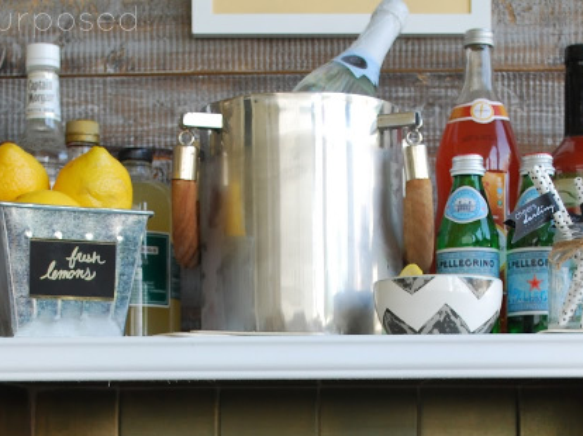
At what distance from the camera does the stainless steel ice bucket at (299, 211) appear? I'd estimate 1.433 m.
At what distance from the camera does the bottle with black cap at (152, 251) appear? I'd estimate 1.531 m.
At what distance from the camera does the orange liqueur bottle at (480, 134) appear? I'd estimate 1.563 m.
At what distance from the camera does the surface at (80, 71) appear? I'd estimate 1.690 m.
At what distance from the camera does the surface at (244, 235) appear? I'd estimate 1.448 m.
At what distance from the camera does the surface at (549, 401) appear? I'd estimate 1.667 m.
